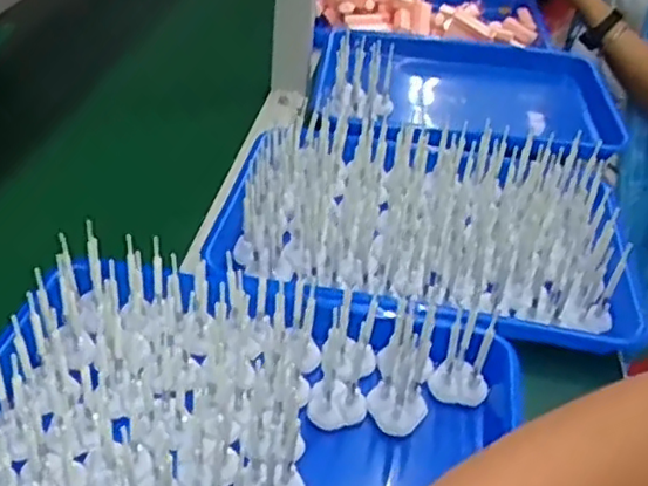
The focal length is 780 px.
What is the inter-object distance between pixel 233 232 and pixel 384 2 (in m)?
0.596

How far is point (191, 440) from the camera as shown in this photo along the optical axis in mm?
453

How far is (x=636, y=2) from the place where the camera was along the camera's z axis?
151.1 centimetres

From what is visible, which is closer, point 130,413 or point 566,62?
point 130,413

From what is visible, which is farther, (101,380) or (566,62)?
(566,62)

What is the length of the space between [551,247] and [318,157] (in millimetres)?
211

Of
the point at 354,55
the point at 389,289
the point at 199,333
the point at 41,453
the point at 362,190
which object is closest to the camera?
the point at 41,453

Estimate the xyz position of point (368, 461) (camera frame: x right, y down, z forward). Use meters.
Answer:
(0.027, 0.134, 0.481)

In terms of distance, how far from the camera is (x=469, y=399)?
511 mm

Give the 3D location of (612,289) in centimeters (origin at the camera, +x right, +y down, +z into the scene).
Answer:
(21.1, 3.4, 57.7)

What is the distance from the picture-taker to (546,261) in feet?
2.051

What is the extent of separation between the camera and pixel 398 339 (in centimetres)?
51.5

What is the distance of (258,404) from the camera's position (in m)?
0.478

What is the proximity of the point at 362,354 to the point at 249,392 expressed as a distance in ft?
0.283

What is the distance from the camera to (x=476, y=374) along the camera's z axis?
0.512 m

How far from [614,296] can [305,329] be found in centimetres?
23.3

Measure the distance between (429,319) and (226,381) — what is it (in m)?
0.143

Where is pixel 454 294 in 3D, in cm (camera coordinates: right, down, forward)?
(9.7, 3.8, 58.3)

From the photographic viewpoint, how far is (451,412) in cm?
50.9

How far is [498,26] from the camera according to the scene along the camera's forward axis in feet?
3.328

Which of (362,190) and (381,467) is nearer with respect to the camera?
(381,467)

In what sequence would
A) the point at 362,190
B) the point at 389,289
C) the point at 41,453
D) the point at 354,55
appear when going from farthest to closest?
the point at 354,55
the point at 362,190
the point at 389,289
the point at 41,453

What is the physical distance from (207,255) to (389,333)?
0.144m
